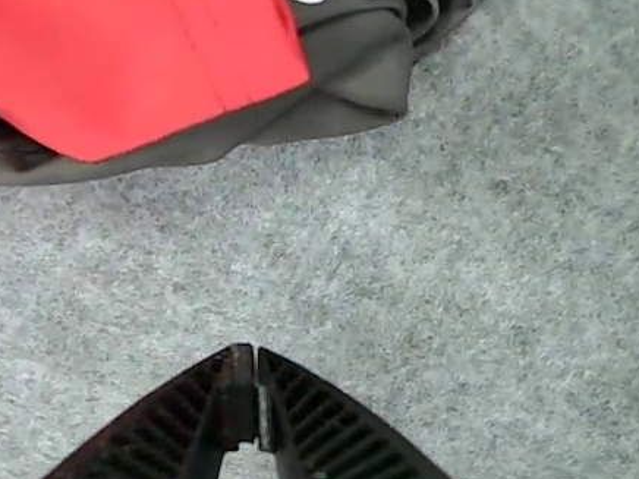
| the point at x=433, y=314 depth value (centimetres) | 22.5 |
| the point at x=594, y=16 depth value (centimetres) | 19.0 |
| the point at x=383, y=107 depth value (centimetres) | 16.4 |
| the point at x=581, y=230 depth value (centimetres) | 21.6 |
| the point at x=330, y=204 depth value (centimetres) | 20.7 |
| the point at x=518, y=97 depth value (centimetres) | 19.8 |
